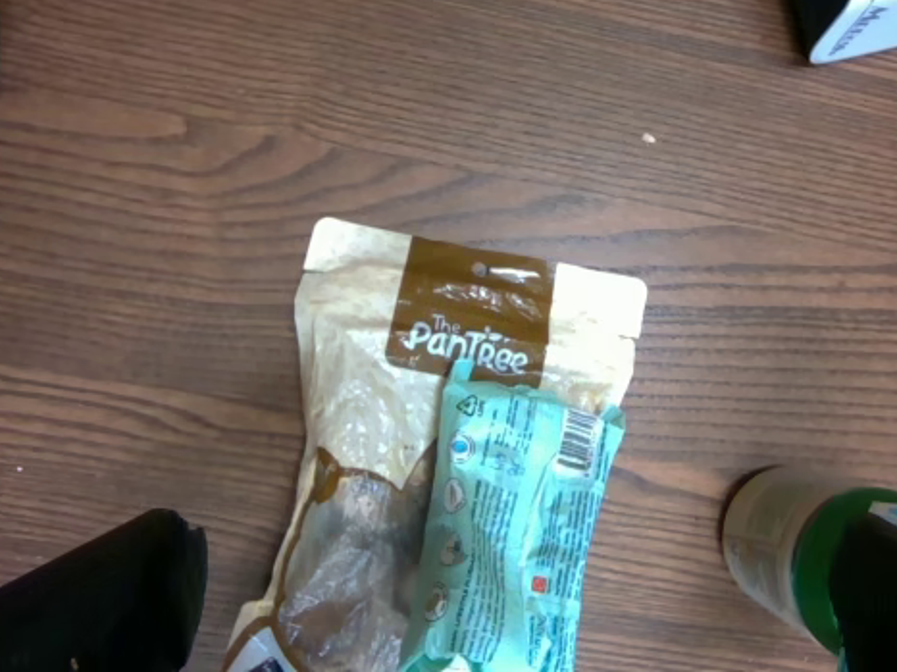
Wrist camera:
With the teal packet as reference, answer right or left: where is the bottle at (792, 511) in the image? Right.
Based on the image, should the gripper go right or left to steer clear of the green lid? Left.
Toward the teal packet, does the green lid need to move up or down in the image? Up.
